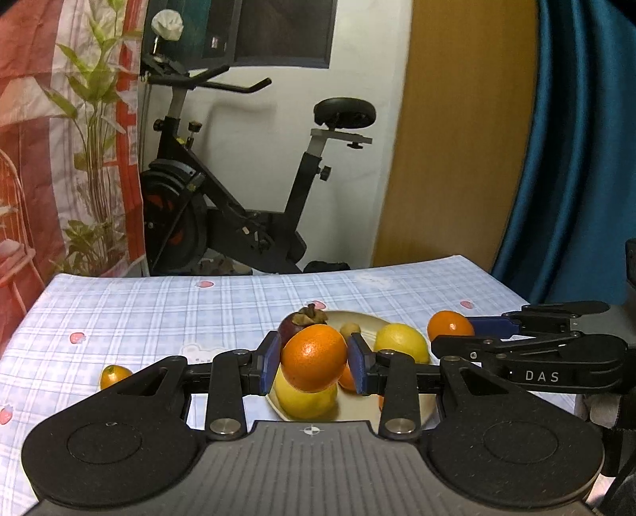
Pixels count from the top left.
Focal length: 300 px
Q1. To grasp the small orange fruit at (x=314, y=355), what opening width is needed in cm?
A1. 3.4 centimeters

Q2. As seen in the photo, which lies farther from the camera: the small orange fruit at (x=314, y=355) or the beige round plate at (x=352, y=407)?
A2. the beige round plate

